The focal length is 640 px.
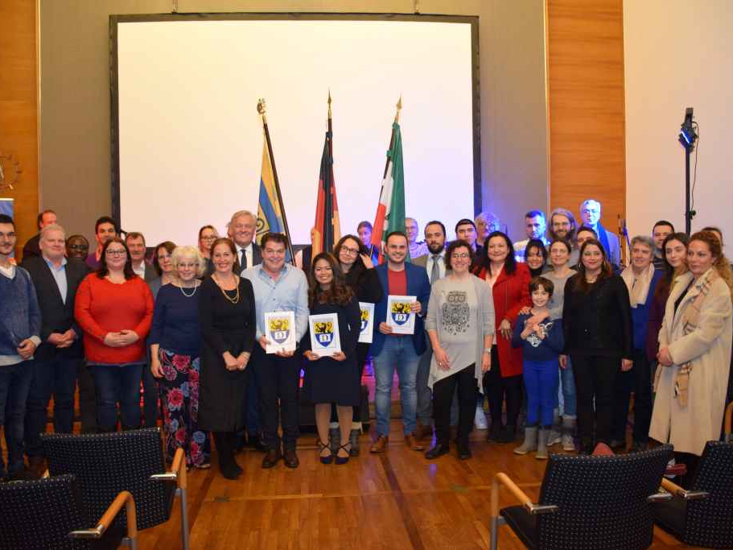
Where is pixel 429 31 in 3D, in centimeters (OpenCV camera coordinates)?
(81, -315, 834)

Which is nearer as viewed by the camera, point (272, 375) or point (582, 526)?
point (582, 526)

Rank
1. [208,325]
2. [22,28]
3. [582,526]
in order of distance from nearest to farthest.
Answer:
[582,526] → [208,325] → [22,28]

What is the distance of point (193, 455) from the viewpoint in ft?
15.1

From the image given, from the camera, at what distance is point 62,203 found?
26.1ft

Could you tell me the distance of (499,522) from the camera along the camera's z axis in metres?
2.74

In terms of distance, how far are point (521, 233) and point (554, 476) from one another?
253 inches

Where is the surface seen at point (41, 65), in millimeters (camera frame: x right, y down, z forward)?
(-4020, -2587, 7847)

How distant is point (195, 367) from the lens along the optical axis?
178 inches

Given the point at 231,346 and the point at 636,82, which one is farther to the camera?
the point at 636,82

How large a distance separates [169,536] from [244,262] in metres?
2.33

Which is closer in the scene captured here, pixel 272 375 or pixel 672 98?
pixel 272 375

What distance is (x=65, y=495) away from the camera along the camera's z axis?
209 cm

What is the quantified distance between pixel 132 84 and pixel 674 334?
22.6 ft

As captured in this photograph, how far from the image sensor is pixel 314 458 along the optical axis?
16.0ft

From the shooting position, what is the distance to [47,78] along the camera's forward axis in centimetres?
788

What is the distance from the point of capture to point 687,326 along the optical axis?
404 centimetres

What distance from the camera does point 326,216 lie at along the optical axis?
252 inches

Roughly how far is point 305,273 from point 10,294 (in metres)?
2.03

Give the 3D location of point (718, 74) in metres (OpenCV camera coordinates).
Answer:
(4.07, -2.32, 7.51)

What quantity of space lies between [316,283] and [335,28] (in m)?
4.83

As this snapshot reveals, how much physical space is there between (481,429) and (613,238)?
8.03ft

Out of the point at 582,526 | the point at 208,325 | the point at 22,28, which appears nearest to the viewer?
the point at 582,526
